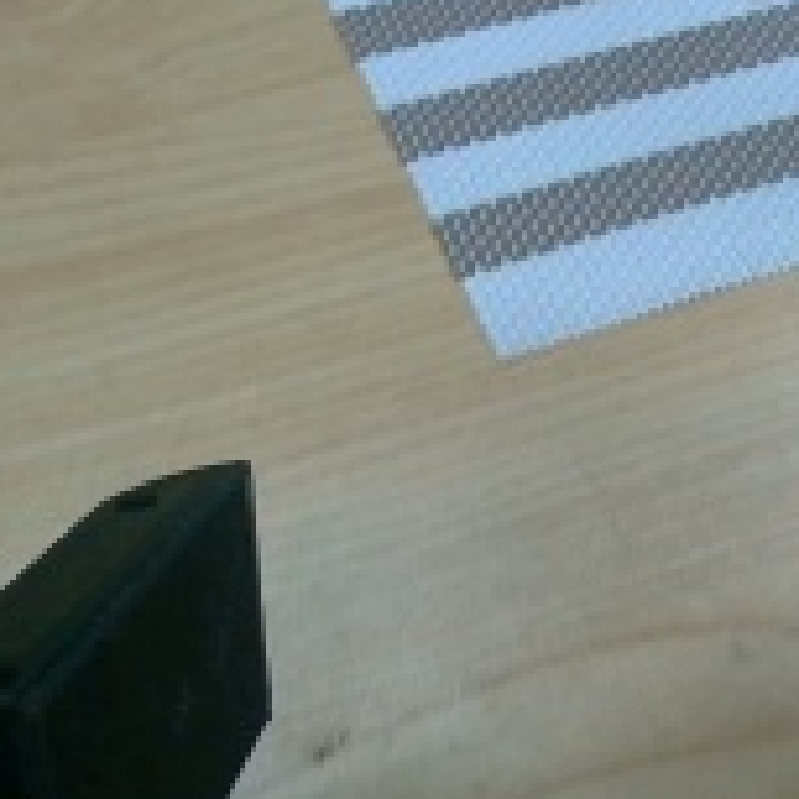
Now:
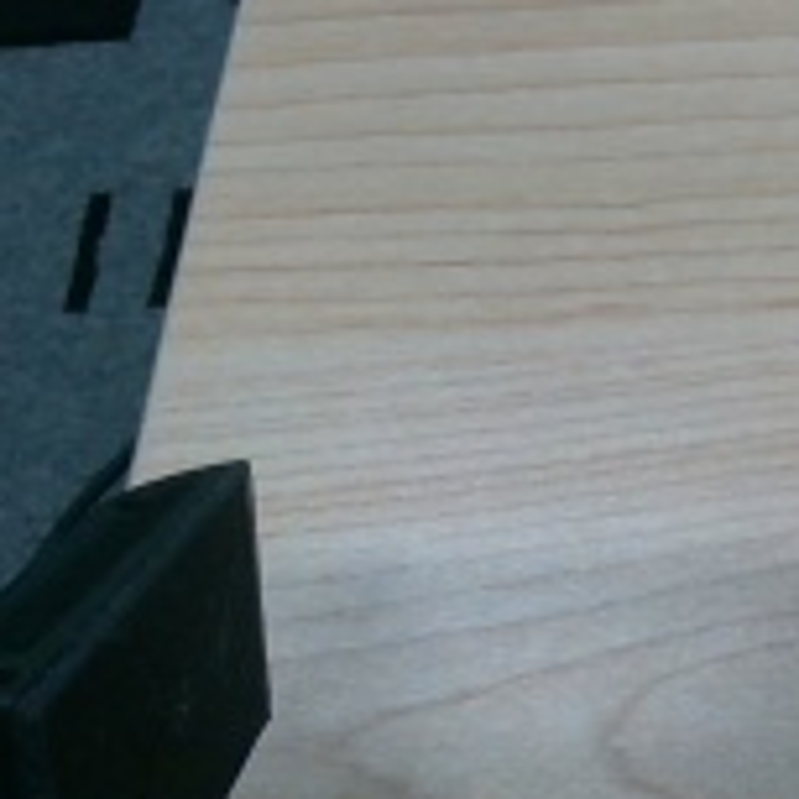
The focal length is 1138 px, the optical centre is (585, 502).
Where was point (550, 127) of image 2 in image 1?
out of view
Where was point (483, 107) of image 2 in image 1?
out of view
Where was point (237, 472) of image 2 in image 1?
on the gripper
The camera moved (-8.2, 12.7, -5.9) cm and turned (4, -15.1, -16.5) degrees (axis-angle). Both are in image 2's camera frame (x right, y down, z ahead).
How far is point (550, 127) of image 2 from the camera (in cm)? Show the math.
In image 1: out of view, so can't triangulate
Depth ≈ 16.8 cm
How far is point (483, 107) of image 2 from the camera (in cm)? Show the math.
In image 1: out of view, so can't triangulate
Depth ≈ 17.1 cm
